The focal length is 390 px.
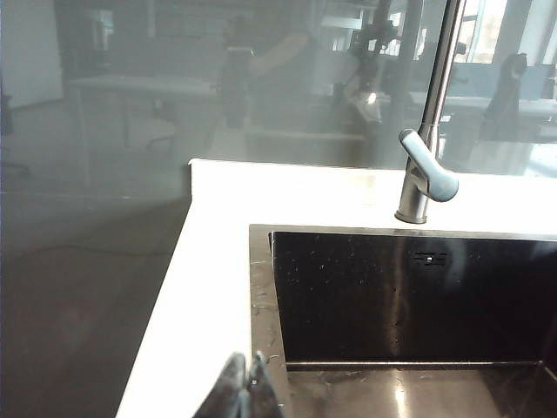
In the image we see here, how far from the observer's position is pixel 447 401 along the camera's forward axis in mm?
534

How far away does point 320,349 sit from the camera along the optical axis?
1.858ft

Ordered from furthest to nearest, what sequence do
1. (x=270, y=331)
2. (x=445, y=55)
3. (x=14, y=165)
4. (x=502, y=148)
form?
(x=502, y=148) > (x=14, y=165) > (x=445, y=55) > (x=270, y=331)

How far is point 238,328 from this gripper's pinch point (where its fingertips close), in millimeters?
228

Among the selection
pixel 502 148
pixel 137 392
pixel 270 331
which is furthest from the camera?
pixel 502 148

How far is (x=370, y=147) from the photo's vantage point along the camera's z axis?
0.636 m

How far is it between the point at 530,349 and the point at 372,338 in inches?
10.09

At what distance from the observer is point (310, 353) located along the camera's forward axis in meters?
0.566

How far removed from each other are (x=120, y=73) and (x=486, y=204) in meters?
0.609

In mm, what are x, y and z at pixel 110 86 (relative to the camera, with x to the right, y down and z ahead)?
(-248, -174, 559)

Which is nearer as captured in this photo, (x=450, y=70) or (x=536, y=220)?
(x=450, y=70)

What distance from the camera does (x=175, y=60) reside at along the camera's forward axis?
557 millimetres

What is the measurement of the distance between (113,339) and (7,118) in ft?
1.299

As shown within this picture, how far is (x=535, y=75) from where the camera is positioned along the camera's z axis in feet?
2.027

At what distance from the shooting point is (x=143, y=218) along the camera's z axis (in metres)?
0.631

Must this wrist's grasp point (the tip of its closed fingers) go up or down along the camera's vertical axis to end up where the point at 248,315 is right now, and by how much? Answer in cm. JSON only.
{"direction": "down", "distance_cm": 5.1}

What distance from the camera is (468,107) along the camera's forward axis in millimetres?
627

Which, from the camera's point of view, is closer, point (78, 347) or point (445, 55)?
point (445, 55)

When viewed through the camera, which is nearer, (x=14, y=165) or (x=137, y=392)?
(x=137, y=392)

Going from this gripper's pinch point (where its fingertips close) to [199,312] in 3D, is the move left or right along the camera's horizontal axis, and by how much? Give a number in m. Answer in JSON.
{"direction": "left", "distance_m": 0.063}

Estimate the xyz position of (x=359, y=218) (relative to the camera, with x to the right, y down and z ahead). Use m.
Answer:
(0.107, 0.012, 0.578)

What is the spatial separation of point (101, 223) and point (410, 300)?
48.3cm

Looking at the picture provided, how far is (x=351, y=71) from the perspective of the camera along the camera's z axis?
1.936 feet

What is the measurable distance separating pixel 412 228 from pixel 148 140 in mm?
407

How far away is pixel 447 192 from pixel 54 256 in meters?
0.605

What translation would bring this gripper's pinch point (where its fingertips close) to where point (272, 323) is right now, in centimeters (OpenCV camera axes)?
(-0.1, 5.3, 22.3)

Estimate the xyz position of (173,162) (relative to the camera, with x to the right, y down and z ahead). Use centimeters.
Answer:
(-17.3, -7.3, 60.7)
